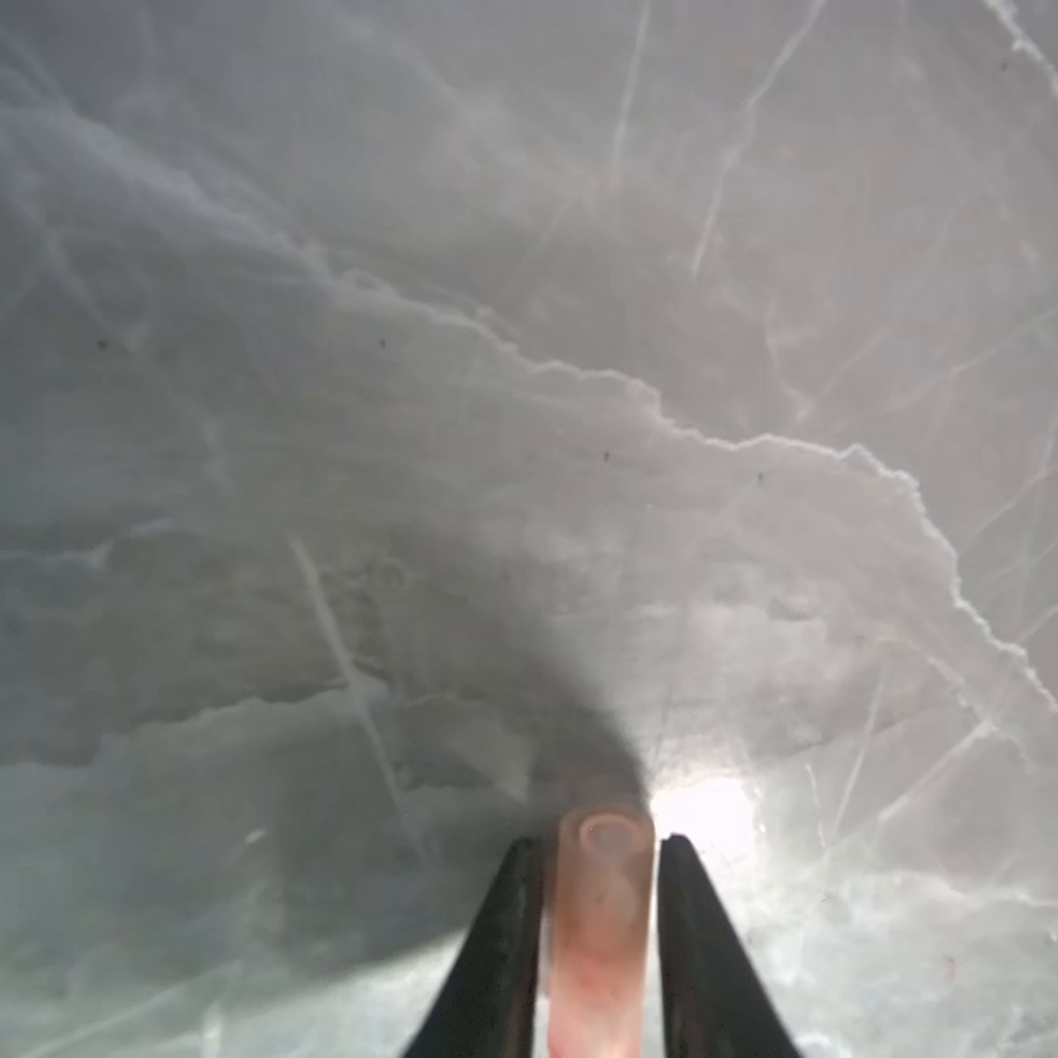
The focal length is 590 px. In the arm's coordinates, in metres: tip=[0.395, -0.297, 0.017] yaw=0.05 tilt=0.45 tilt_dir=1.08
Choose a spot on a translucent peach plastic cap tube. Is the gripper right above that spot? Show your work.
Translucent peach plastic cap tube: pixel (601, 924)
Where the gripper would land: (599, 878)
Offset right in the image: about -0.001 m
Offset up in the image: about -0.003 m
Image right, in the arm's axes = (cos(yaw), sin(yaw)) = (cos(0.05), sin(0.05)) = (0.999, 0.050)
Image up, in the arm's axes = (-sin(yaw), cos(yaw)) = (-0.050, 0.999)
Move = offset right * image right + offset up * image up = -0.001 * (0.999, 0.050) + (-0.003) * (-0.050, 0.999) = (-0.001, -0.003) m
Target = tip + move = (0.395, -0.297) + (-0.001, -0.003) = (0.394, -0.300) m
Distance to move = sqrt((-0.001)^2 + (-0.003)^2) = 0.003 m
Lined up (within 0.02 m)? 0.003 < 0.02, so yes
